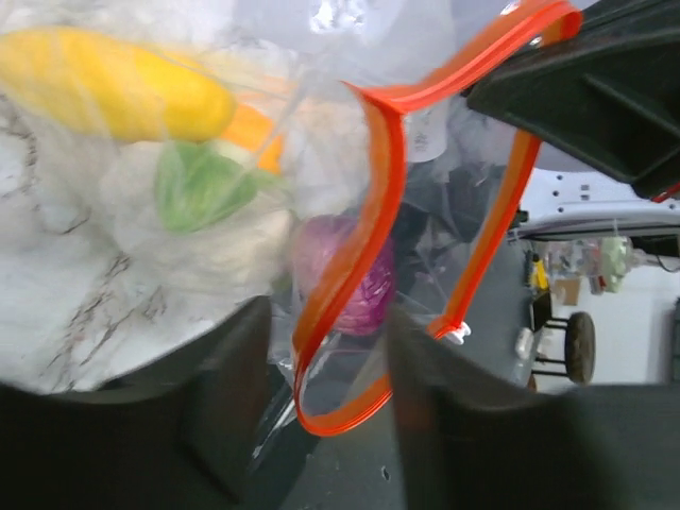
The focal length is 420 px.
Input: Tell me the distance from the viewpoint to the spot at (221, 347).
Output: 0.096 metres
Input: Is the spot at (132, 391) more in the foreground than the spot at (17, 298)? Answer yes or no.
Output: yes
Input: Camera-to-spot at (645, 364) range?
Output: 2.301 metres
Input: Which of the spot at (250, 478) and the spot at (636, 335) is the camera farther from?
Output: the spot at (636, 335)
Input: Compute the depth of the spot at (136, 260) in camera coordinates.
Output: 0.299 metres
